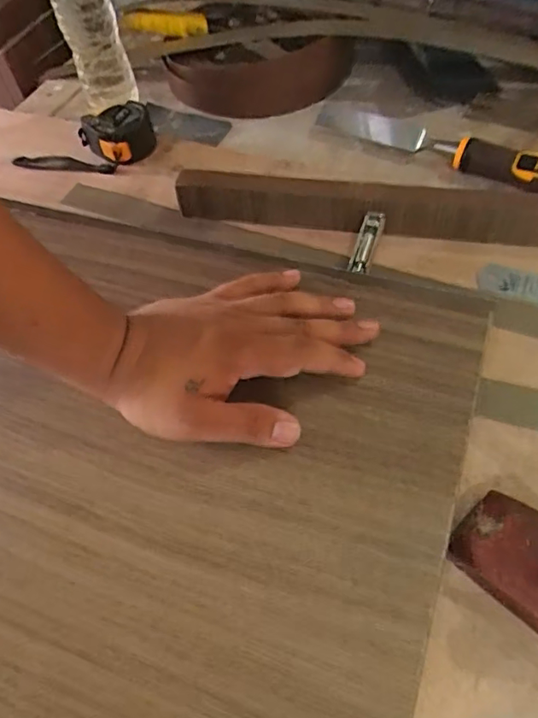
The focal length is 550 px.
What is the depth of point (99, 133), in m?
0.513
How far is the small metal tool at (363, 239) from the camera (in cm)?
41.7
